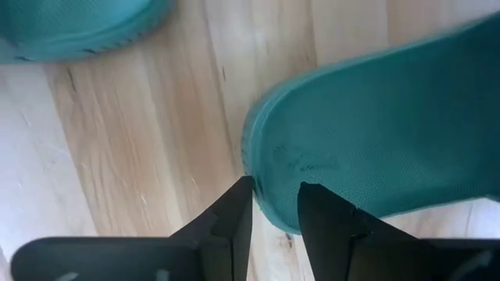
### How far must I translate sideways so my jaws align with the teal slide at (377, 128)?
Right 59 mm

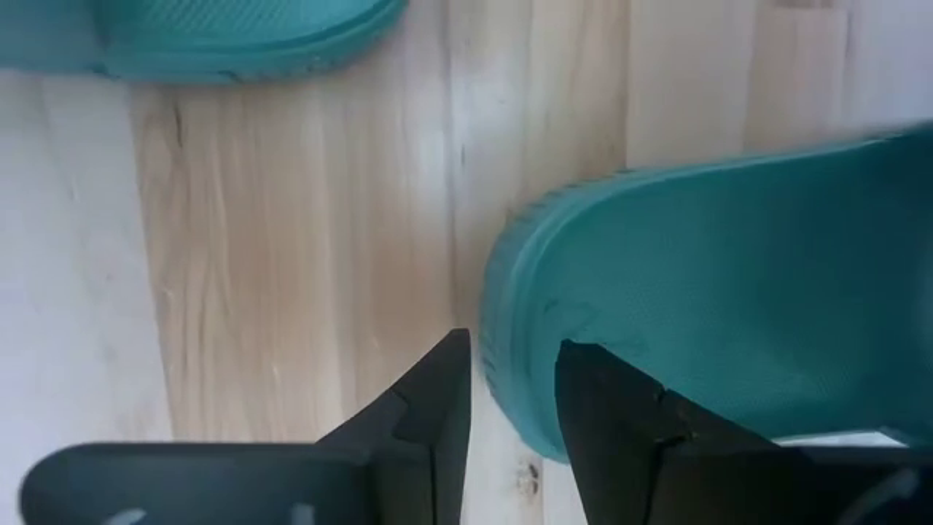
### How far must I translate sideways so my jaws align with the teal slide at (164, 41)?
Left 67 mm

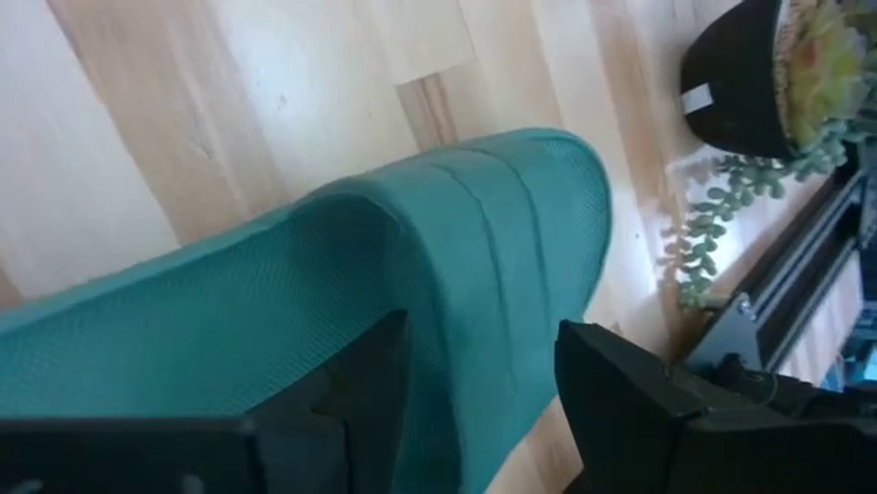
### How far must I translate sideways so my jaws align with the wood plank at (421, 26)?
Left 17 mm

